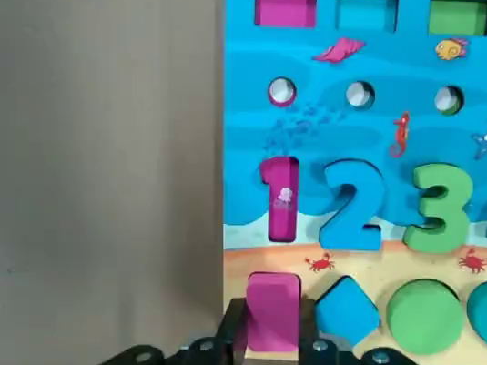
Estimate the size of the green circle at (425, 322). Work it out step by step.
Actual size ≈ 3.8 cm
Opposite edges: (425, 279), (425, 354)
Size in the image = 354 - 279 = 75 px
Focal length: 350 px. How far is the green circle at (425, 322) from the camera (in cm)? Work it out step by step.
Distance = focal length * actual size / size in the image = 350 * 3.8 / 75 = 17.7 cm
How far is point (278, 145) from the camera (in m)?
0.162
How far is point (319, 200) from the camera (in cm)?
16.6
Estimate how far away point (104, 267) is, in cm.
17.7
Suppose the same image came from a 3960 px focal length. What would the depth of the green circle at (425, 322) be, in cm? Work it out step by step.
Distance = focal length * actual size / size in the image = 3960 * 3.8 / 75 = 200.6 cm
